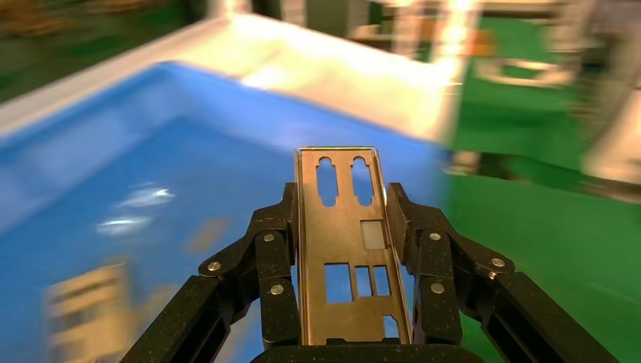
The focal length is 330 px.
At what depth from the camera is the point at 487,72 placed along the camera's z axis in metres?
1.212

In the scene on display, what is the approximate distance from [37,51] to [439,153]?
365.0cm

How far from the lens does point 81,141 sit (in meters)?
0.344

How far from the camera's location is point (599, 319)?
529 mm

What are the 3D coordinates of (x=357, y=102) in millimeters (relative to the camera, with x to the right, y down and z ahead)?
(56, -128, 507)

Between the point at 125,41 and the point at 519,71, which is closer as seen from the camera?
the point at 519,71

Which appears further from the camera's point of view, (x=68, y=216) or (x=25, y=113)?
(x=25, y=113)

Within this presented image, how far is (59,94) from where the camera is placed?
415mm

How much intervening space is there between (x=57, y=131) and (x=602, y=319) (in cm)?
79.3

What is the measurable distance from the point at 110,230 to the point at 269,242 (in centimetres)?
26.9

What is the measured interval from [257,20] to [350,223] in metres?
0.613

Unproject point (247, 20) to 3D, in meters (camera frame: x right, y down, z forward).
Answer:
(-0.144, -0.322, 0.640)

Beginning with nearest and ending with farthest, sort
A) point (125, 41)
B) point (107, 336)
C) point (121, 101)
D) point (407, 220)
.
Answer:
1. point (407, 220)
2. point (107, 336)
3. point (121, 101)
4. point (125, 41)

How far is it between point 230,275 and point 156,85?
1.227ft

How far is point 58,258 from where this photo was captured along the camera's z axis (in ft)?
0.935

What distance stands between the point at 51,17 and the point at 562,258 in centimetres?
425.6

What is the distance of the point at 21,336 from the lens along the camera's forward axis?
238 mm

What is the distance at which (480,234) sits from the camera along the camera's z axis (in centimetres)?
66.3

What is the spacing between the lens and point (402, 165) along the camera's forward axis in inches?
13.81

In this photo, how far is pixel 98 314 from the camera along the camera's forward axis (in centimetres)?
25.0

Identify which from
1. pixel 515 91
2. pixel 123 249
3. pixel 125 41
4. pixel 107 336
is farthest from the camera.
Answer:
pixel 125 41

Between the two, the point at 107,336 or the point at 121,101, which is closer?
the point at 107,336

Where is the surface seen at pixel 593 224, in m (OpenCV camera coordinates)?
(0.563, 0.080, 0.675)
